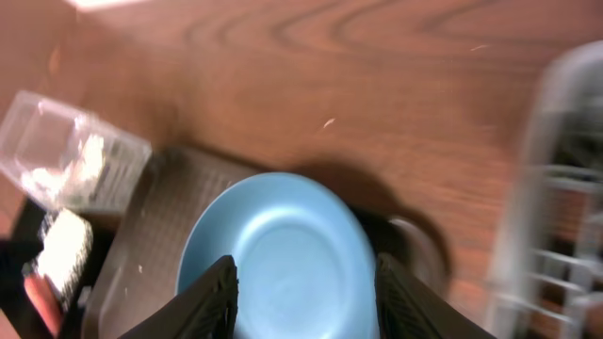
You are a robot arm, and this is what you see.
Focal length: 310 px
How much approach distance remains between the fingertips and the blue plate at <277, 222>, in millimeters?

194 mm

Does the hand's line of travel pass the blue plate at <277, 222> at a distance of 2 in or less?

nope

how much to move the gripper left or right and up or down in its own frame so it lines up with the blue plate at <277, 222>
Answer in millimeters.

left: 23 mm; down: 112 mm

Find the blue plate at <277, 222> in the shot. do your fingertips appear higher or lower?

lower

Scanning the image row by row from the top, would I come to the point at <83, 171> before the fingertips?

yep

